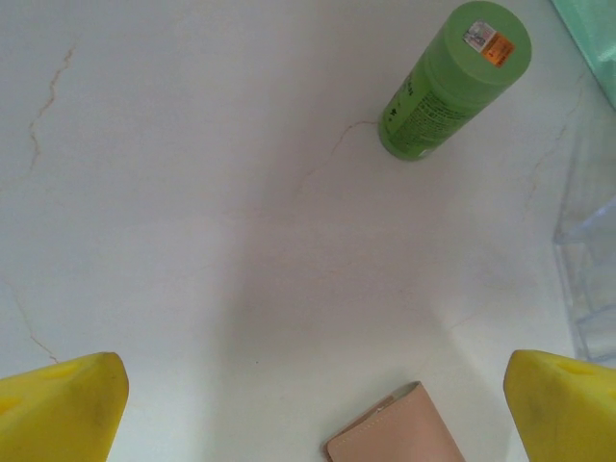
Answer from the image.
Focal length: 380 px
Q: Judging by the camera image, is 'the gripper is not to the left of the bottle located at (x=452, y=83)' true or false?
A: False.
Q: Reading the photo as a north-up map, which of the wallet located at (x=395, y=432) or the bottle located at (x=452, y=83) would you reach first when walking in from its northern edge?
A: The bottle.
